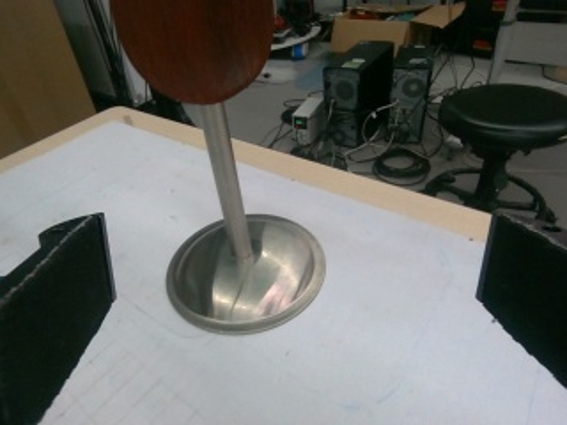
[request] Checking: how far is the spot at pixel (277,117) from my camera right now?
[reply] 2.142 m
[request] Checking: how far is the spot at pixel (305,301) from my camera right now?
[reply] 0.320 m
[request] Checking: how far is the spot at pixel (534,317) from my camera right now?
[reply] 0.072 m
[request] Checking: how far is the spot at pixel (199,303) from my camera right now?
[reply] 0.323 m
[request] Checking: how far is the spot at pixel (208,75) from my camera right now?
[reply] 0.196 m
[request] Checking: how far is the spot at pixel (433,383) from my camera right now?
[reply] 0.265 m
